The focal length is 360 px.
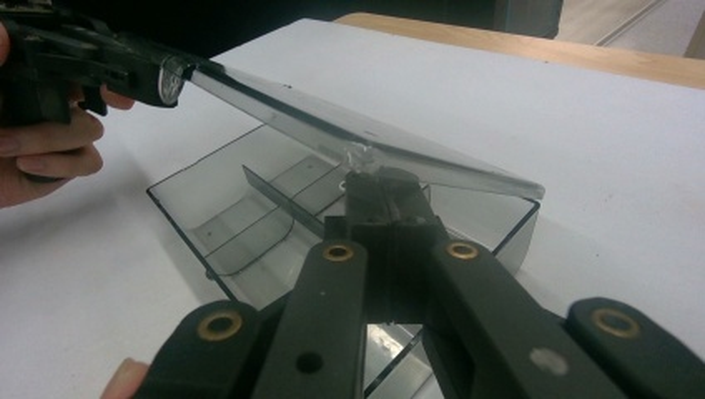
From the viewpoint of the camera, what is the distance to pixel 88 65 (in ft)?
0.618

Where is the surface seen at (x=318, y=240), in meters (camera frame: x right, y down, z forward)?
(-0.021, 0.025, 0.223)

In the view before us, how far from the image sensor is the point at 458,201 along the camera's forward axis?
0.742 feet

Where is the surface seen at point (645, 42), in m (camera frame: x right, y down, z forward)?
(1.420, -0.758, 1.733)

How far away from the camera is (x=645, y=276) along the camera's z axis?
17.3 cm

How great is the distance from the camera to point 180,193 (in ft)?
0.760

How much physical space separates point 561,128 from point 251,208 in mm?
234

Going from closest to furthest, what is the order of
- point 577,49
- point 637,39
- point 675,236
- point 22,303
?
point 675,236, point 22,303, point 577,49, point 637,39

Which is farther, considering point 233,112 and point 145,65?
point 233,112

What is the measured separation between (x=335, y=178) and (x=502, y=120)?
0.468 ft

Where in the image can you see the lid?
(366, 138)

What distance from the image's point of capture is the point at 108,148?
0.365 m

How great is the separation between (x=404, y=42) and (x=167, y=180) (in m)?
0.339

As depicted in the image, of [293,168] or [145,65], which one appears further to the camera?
[293,168]

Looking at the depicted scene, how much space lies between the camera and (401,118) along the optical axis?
31.5 cm

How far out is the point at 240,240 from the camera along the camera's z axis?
0.222m

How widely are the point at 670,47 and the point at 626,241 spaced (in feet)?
6.931

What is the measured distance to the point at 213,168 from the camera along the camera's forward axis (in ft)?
0.788
